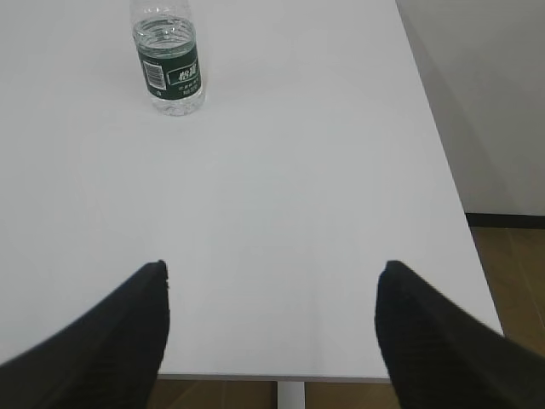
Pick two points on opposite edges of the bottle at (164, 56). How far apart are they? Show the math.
Actual size ≈ 5.9 cm
Endpoints: (139, 60), (197, 51)
Apparent size = √((197 − 139)² + (60 − 51)²) = 59 px
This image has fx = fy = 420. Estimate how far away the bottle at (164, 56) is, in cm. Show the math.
Depth = focal length × actual size ÷ apparent size = 420 × 5.9 ÷ 59 = 42.0 cm
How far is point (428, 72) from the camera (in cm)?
90.6
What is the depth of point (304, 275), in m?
0.357
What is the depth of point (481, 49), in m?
0.856
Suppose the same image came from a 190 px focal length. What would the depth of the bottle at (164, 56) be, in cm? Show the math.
Depth = focal length × actual size ÷ apparent size = 190 × 5.9 ÷ 59 = 19.0 cm
